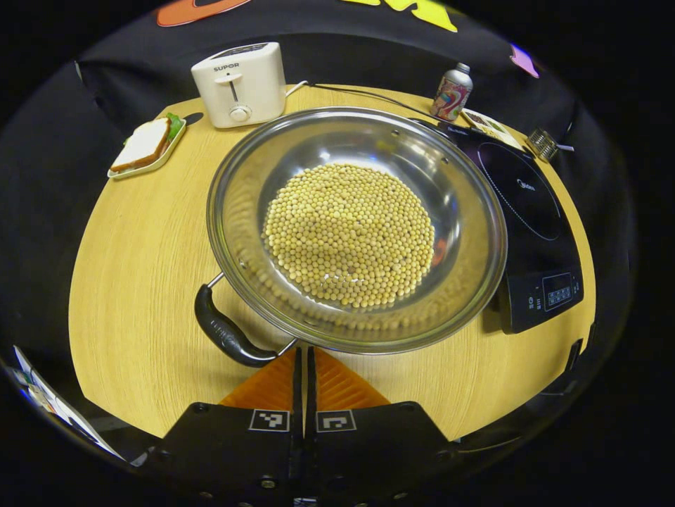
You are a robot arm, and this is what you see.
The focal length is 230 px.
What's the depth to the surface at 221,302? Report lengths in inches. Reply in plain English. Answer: The camera sees the surface at 221,302 at a depth of 7.8 in.
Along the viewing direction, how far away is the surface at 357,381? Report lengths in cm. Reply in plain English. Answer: The distance between the lens and the surface at 357,381 is 10.2 cm.
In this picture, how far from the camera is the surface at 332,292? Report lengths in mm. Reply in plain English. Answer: The depth of the surface at 332,292 is 207 mm.
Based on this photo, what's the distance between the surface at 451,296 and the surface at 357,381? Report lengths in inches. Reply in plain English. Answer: The distance from the surface at 451,296 to the surface at 357,381 is 4.8 in.
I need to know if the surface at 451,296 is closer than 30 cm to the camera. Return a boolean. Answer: True
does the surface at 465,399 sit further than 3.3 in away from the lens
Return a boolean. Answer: True
